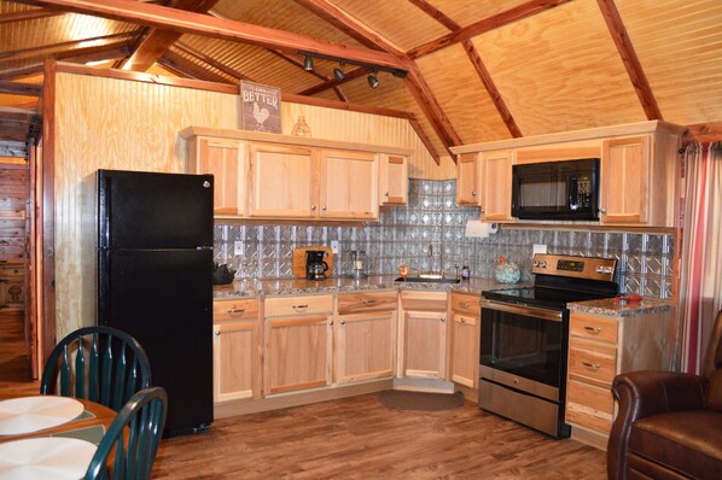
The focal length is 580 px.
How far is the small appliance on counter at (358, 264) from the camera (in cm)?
520.7
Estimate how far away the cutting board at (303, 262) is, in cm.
489.8
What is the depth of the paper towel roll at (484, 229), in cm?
513.7
